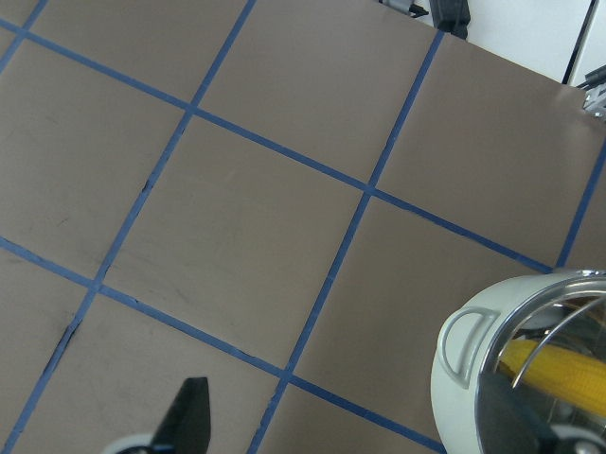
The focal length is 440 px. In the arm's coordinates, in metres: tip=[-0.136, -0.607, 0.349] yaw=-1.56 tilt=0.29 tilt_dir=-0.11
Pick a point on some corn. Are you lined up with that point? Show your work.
Corn: pixel (569, 375)
Going straight down, the gripper lands at: (306, 333)
Gap right in the picture ≈ 0.246 m
Gap up in the picture ≈ -0.038 m
Picture right, in the arm's axes = (cos(yaw), sin(yaw)) = (cos(-1.56), sin(-1.56)) = (0.011, -1.000)
Picture up, in the arm's axes = (-sin(yaw), cos(yaw)) = (1.000, 0.011)
Move = gap right × picture right + gap up × picture up = 0.246 × (0.011, -1.000) + (-0.038) × (1.000, 0.011) = (-0.035, -0.246) m
Goal = tip + move = (-0.136, -0.607) + (-0.035, -0.246) = (-0.171, -0.853) m
Distance to move = √((-0.035)² + (-0.246)²) = 0.248 m
Lined up (within 0.02 m)? 0.248 ≥ 0.02, so no
